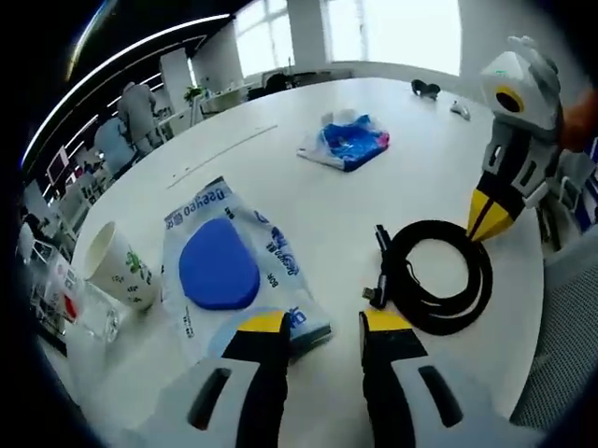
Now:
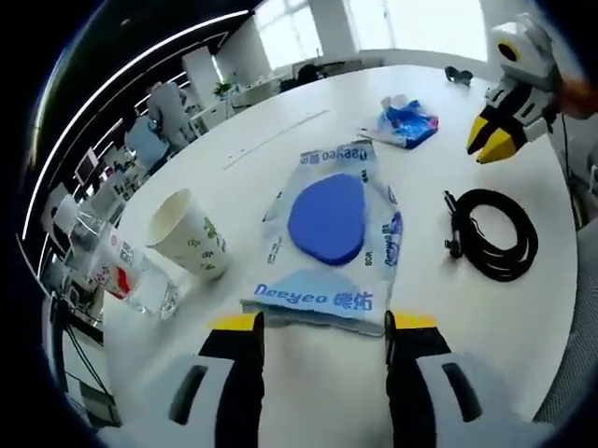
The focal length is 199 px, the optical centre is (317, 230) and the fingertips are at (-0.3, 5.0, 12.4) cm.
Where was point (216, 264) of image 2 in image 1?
[142, 297]
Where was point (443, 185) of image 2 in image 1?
[381, 214]
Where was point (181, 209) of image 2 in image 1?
[105, 246]
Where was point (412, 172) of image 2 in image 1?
[347, 198]
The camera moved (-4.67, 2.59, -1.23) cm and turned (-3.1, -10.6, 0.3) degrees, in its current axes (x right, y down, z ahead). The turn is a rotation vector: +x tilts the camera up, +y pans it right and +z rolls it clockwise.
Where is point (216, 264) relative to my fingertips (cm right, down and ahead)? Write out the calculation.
In image 1: (142, 297)
Lens distortion: too large to triangulate
Estimated depth ~ 17.5 cm
Right of the camera ~ -10.0 cm
Down from the camera ~ 3.4 cm
Offset = (right, down, depth) - fingertips = (-10.0, 3.4, 17.5) - (-0.3, 5.0, 12.4) = (-9.7, -1.6, 5.1) cm
Would the fingertips close on that exact spot? no
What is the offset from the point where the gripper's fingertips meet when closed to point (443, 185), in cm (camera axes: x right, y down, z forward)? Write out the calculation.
In image 1: (381, 214)
Lens distortion: too large to triangulate
Estimated depth ~ 19.0 cm
Right of the camera ~ 14.4 cm
Down from the camera ~ -5.2 cm
Offset = (right, down, depth) - fingertips = (14.4, -5.2, 19.0) - (-0.3, 5.0, 12.4) = (14.7, -10.2, 6.6) cm
Would the fingertips close on that exact spot? no
